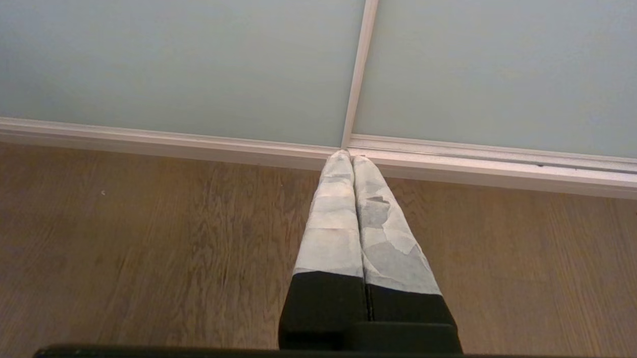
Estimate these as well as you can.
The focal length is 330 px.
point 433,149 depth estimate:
70.4 centimeters
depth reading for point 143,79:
58.6 centimeters
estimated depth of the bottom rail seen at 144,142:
74.3 centimeters
